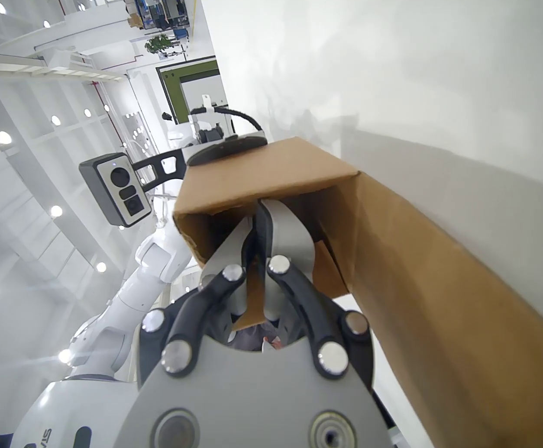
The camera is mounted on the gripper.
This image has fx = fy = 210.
Where along the depth axis is the point at (101, 288), counting from the camera? Answer in a sentence.

That's 4.488 meters.

Where along the depth axis is the point at (220, 313), counting from the camera? Answer in a sentence.

That's 0.078 meters.

Where along the depth axis is the point at (470, 126), counting from the camera? Answer in a sentence.

That's 0.073 meters.

Where along the depth axis is the point at (163, 27), counting from the camera? Answer in a sentence.

That's 3.812 meters.

Where along the depth axis is the point at (415, 30), counting from the camera? Answer in a sentence.

That's 0.076 meters.

